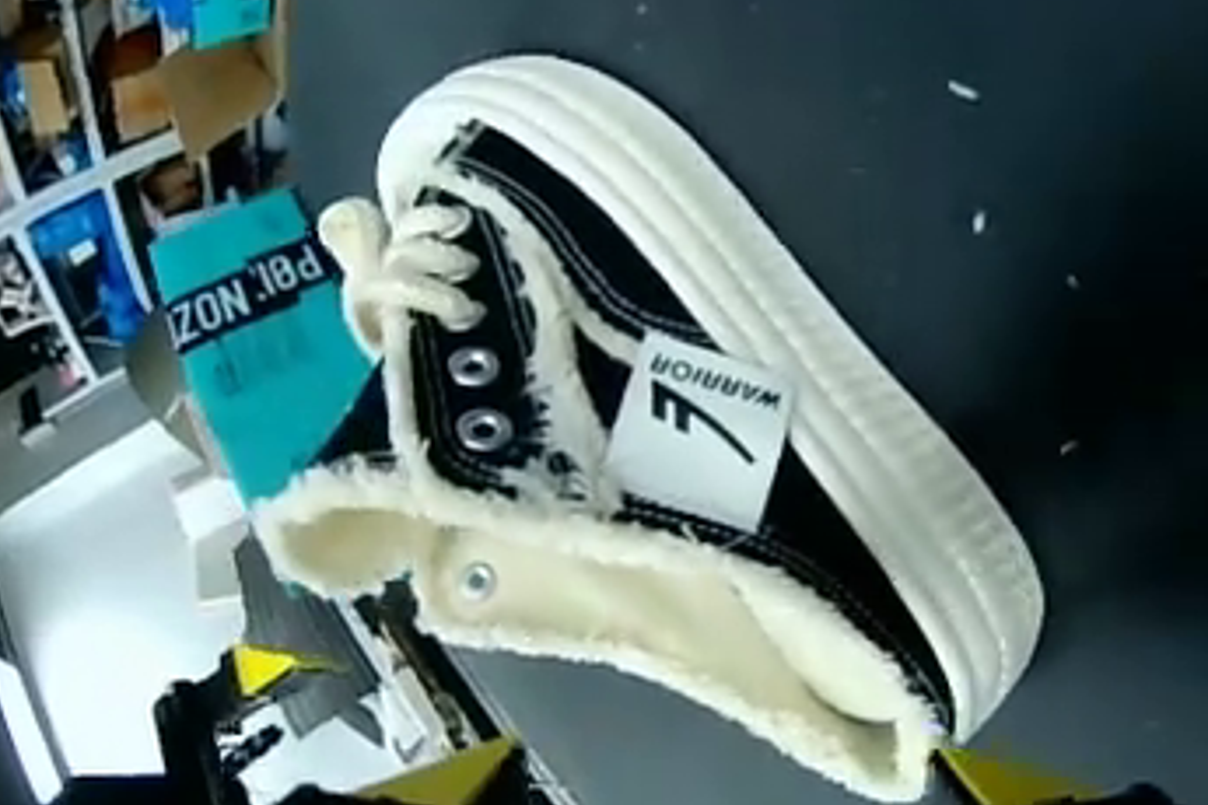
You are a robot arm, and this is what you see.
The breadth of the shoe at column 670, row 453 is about 12 cm.
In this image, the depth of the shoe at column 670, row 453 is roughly 15 cm.
